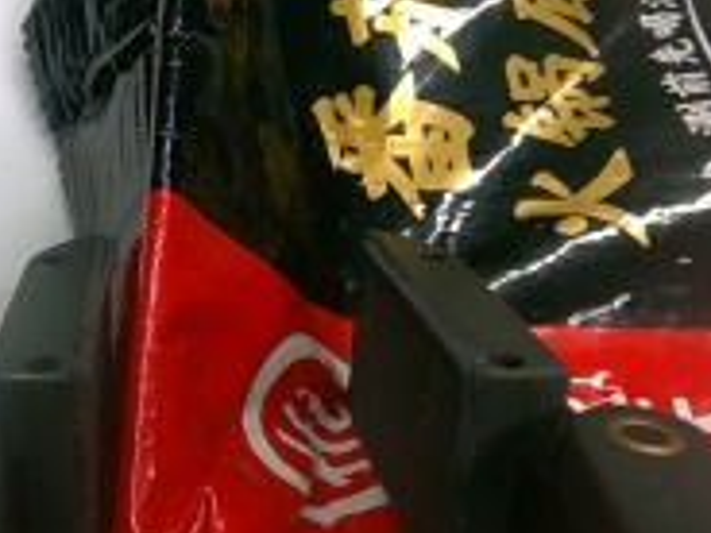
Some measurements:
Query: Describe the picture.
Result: A slightly blurry close-up shows dark gripper fingers on either side of the corner of a glossy packet, which is black with gold Chinese characters above and red with a white logo below.
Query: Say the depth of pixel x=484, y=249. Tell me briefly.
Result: Roughly 11.5 centimetres.
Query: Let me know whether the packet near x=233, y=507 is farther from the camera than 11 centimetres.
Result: no
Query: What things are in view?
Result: A shiny black and red packet with gold Chinese characters, and dark gripper fingers, against a pale surface.
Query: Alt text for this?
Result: Close-up of a robot gripper's dark fingers around the edge of a glossy black and red food packet with gold Chinese lettering.
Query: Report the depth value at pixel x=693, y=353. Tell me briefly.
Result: About 11.6 centimetres.
